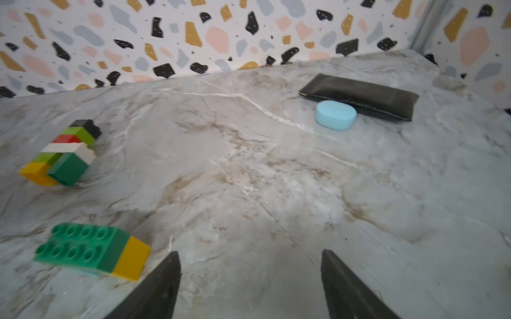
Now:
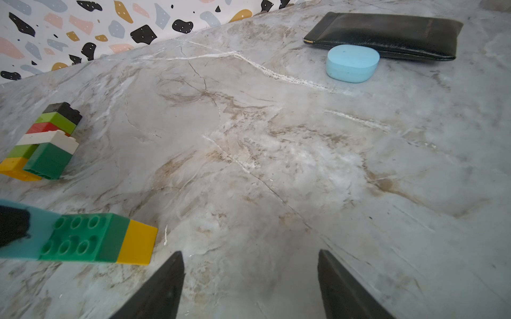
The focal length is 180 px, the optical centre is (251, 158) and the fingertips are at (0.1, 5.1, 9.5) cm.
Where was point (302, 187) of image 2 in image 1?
[292, 209]
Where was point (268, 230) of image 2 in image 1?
[261, 244]
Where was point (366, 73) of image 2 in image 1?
[346, 124]
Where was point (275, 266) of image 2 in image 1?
[266, 275]
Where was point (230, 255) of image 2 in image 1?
[227, 263]
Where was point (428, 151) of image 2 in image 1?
[392, 189]
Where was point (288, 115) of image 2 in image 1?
[283, 150]
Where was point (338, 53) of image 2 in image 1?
[325, 106]
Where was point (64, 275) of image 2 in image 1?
[69, 274]
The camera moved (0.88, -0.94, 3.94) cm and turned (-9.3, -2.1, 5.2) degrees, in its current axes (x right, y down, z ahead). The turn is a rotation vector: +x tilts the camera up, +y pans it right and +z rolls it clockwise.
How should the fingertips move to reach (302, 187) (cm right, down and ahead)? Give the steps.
In image 1: (292, 209)
Lens distortion: small, but non-square pixels can throw off triangulation
Estimated depth ≈ 17.9 cm
Right of the camera ≈ 5.1 cm
Down from the camera ≈ 2.7 cm
Offset = (right, down, depth) − fingertips = (5.1, 2.7, 17.9) − (0.1, 5.1, 9.5) = (5.0, -2.4, 8.4) cm
If I closed now, would that point be between the fingertips? no
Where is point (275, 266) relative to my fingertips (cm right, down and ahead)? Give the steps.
In image 1: (266, 275)
Lens distortion: small
With the camera's turn undone = (266, 275) rotated by (9.3, 2.1, -5.2) degrees = (280, 236)
Parallax in y = 236 − 266 = -30 px
Pixels from centre = 236 − 158 = 78 px
Depth = (focal length × move down − pixels from centre × move ahead) / parallax = (180 × (-0.94) − 78 × 3.94) / (-30) = (-169.2 − 307.32) / (-30) = -476.52 / (-30) = 15.9 cm
Right of the camera ≈ 2.1 cm
Down from the camera ≈ 9.0 cm
Offset = (right, down, depth) − fingertips = (2.1, 9.0, 15.9) − (0.1, 5.1, 9.5) = (2.0, 3.9, 6.4) cm
If I closed now, would that point be between the fingertips? no
